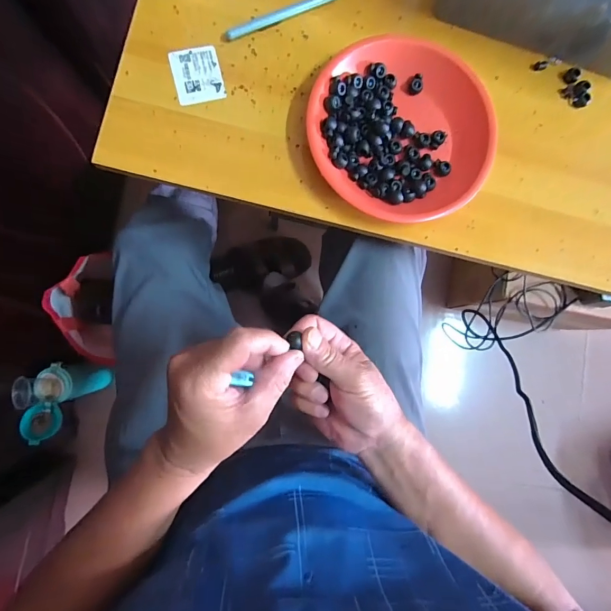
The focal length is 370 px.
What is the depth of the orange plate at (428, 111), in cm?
39.2
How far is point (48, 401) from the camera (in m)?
0.62
